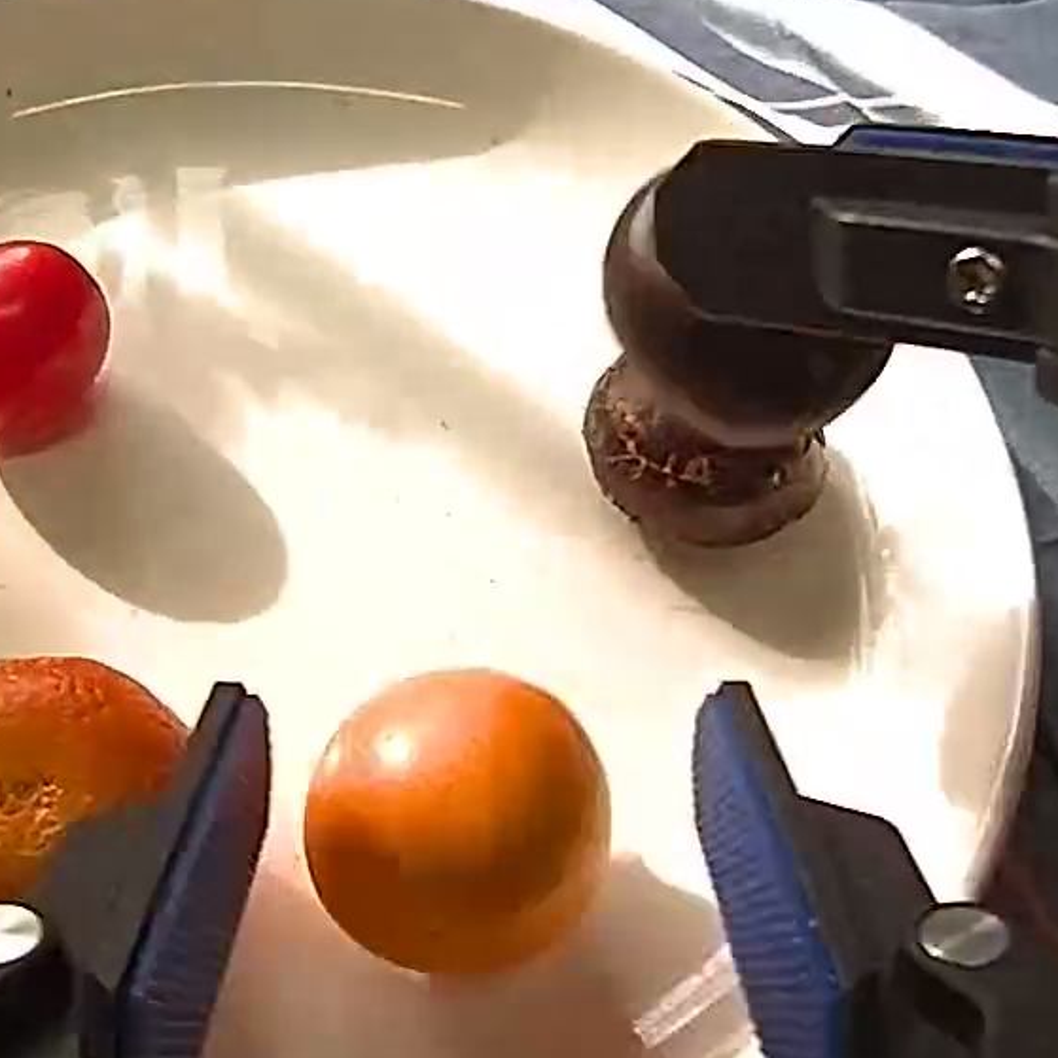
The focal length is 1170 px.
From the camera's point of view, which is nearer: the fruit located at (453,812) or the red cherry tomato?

The fruit

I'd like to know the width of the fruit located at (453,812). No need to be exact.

Approximately 35 mm

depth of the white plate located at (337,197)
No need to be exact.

Approximately 243 mm

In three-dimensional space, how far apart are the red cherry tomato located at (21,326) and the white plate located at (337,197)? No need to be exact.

Approximately 85 mm

